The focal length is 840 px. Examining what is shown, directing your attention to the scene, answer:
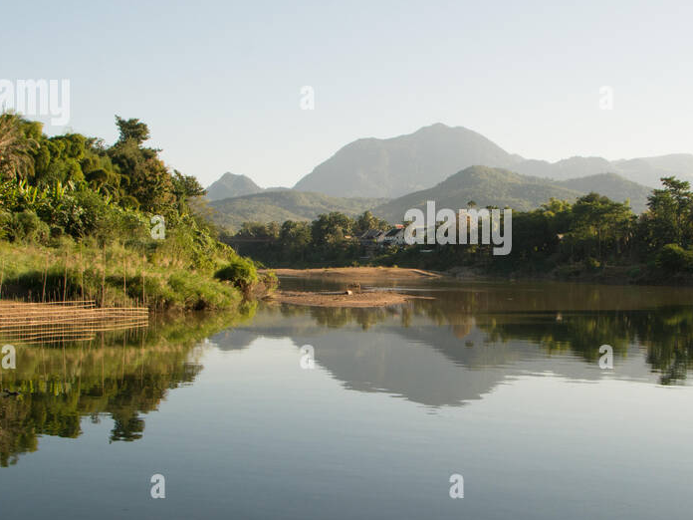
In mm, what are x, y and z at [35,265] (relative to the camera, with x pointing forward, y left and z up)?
(34869, 12005, -238)

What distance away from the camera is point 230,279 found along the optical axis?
1998 inches

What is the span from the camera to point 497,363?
2221cm

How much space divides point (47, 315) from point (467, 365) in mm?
16904

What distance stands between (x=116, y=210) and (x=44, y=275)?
1327cm

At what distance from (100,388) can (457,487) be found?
1011 cm

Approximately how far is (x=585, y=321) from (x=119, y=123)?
46708mm

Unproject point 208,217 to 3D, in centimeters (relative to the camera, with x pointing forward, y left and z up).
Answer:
(7562, 1176, 364)

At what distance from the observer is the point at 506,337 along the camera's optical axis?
29.2 m

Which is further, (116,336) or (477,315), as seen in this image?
(477,315)

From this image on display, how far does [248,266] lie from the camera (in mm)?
52231

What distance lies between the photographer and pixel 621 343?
1068 inches

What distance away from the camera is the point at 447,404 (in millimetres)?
16194

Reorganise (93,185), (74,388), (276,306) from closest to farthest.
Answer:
1. (74,388)
2. (276,306)
3. (93,185)

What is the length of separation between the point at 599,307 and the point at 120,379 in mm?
32485

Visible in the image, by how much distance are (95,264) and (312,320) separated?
9.11 metres

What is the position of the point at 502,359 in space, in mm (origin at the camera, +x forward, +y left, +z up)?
(23083, -4336, -2762)

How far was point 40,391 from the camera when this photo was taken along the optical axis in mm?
17444

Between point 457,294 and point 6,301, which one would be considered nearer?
point 6,301

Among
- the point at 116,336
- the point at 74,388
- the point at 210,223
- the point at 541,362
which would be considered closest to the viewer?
the point at 74,388

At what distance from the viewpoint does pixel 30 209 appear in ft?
142

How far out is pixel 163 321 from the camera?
34975 millimetres

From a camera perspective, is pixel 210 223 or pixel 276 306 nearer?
pixel 276 306
